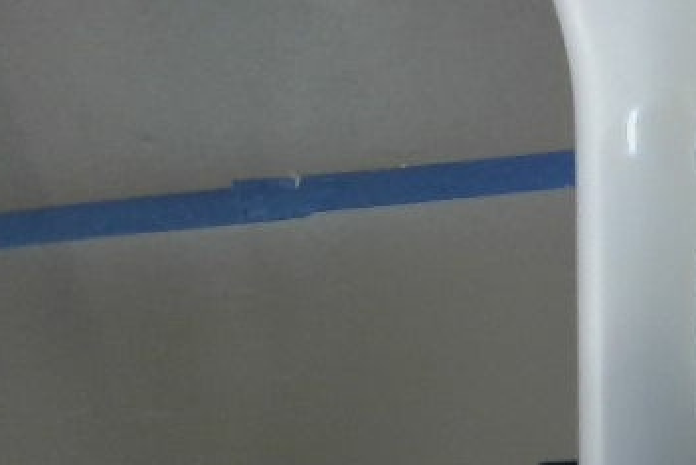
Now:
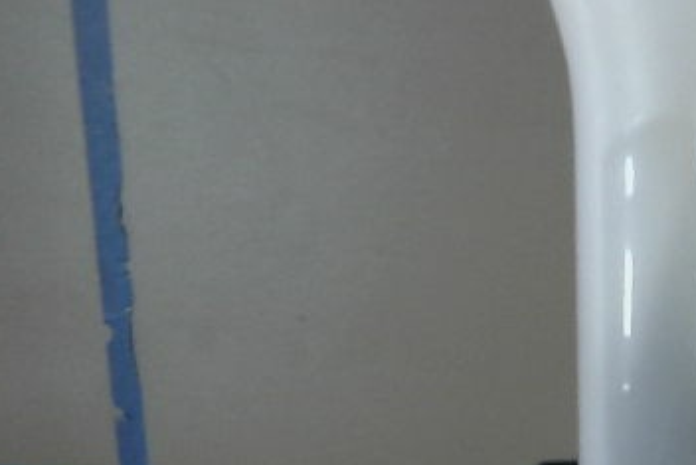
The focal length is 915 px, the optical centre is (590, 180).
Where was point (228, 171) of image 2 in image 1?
out of view
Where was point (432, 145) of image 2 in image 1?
out of view
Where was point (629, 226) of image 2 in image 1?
moved
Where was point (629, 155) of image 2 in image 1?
moved
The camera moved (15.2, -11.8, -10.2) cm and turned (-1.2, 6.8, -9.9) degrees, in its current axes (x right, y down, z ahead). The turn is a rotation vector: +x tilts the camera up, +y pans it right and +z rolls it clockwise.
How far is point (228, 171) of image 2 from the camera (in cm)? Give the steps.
Same point in image 1: out of view, so can't triangulate
Depth ≈ 28.3 cm
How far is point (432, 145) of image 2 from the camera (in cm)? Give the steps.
Same point in image 1: out of view, so can't triangulate
Depth ≈ 28.6 cm
